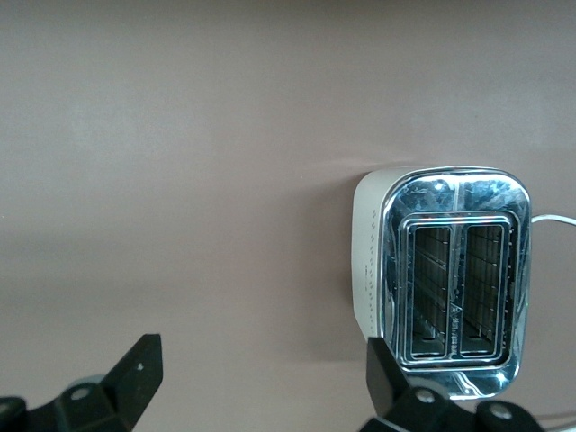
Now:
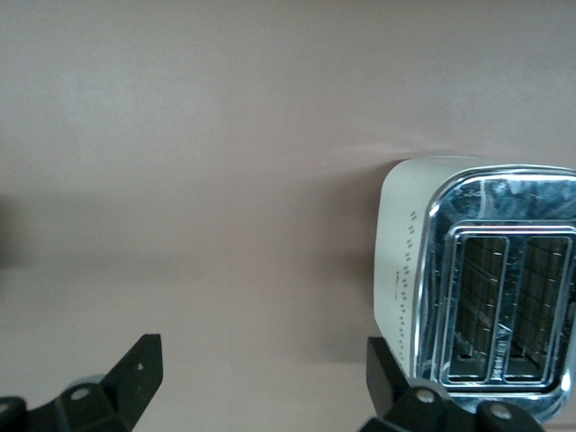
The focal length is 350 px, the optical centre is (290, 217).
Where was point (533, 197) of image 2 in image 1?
[468, 192]
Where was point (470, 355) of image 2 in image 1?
[433, 337]
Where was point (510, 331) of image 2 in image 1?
[461, 309]
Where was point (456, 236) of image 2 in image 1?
[408, 227]
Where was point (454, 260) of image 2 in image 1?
[408, 248]
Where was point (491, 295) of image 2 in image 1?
[445, 280]
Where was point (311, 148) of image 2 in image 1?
[291, 163]
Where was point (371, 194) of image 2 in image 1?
[345, 203]
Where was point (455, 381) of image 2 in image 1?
[418, 357]
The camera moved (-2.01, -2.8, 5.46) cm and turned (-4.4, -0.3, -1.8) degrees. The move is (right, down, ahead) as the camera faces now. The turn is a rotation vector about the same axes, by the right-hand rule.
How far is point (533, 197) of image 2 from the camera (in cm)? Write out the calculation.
In image 1: (468, 192)
Lens distortion: small
With the camera's turn undone = (468, 192) rotated by (4.4, 0.3, 1.8) degrees = (473, 170)
Shift in x = 473 − 533 = -60 px
Pixels from centre = 473 − 290 = 183 px
Depth = (focal length × move right − pixels from centre × move ahead) ÷ shift = (350 × (-2.01) − 183 × 5.46) ÷ (-60) = (-703.5 − 999.18) ÷ (-60) = -1702.68 ÷ (-60) = 28.4 cm
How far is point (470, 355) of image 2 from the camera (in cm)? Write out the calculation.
In image 1: (433, 337)
Lens distortion: small
With the camera's turn undone = (433, 337) rotated by (4.4, 0.3, 1.8) degrees = (428, 312)
Shift in y = 312 − 355 = -43 px
Pixels from centre = 312 − 217 = 95 px
Depth = (focal length × move down − pixels from centre × move ahead) ÷ shift = (350 × (-2.8) − 95 × 5.46) ÷ (-43) = (-980 − 518.7) ÷ (-43) = -1498.7 ÷ (-43) = 34.9 cm
